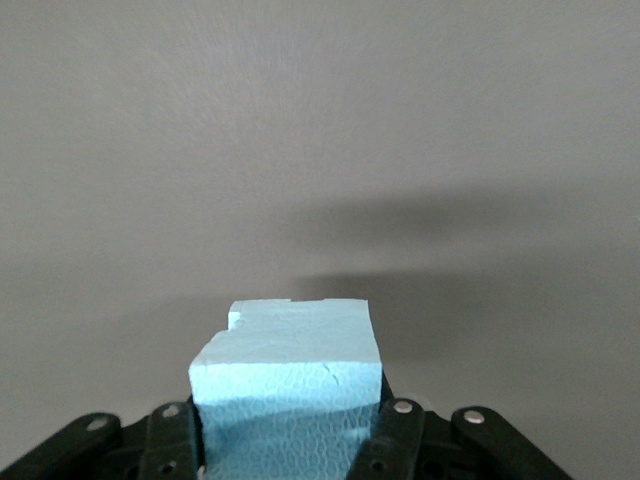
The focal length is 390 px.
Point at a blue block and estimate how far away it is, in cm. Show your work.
Pixel: (287, 382)
Edges: (192, 391), (380, 388)
Size in pixels = sqrt((380 - 192)^2 + (391 - 388)^2) = 188 px
Actual size ≈ 5.8 cm
Distance from the camera = focal length * actual size / size in pixels = 390 * 5.8 / 188 = 12.0 cm
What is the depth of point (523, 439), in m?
0.10
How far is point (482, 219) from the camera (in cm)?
24.7
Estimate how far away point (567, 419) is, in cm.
27.9
